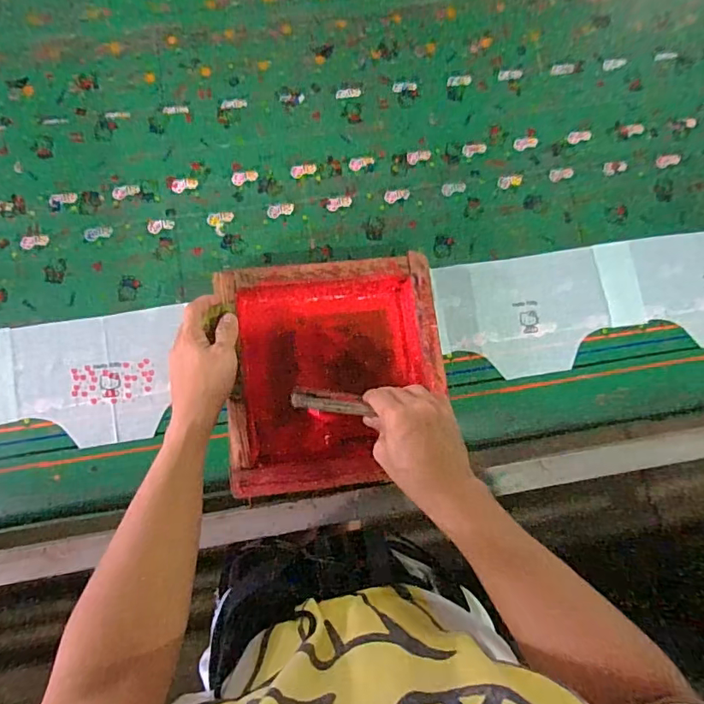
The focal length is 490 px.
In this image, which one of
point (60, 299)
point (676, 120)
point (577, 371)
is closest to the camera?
point (60, 299)

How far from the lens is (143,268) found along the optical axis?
597mm

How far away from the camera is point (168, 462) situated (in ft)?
1.42

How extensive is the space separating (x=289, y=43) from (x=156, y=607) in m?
0.69

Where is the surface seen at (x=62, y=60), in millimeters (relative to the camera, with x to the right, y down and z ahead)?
(-375, -375, 628)

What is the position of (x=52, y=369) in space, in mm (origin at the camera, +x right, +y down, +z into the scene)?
(-355, 21, 561)

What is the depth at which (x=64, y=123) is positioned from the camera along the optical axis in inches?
24.13

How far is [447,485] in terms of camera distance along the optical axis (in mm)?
437

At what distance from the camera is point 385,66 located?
67.9 cm

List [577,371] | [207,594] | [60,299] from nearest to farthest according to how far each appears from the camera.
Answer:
[207,594] < [60,299] < [577,371]

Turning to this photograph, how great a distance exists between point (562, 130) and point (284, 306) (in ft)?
1.48

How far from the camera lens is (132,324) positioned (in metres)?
0.58

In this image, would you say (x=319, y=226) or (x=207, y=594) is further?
(x=319, y=226)

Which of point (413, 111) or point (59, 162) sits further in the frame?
point (413, 111)

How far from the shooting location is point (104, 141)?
0.62 m

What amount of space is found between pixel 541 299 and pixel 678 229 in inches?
8.72

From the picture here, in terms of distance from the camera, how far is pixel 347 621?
409 mm

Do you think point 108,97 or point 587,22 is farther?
point 587,22

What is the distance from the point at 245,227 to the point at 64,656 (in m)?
0.48

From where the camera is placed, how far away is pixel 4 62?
2.037ft

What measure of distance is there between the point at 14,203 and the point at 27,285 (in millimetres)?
106

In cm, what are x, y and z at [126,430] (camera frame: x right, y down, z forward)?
(-26.6, 9.3, 56.0)

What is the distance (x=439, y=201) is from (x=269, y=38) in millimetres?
315
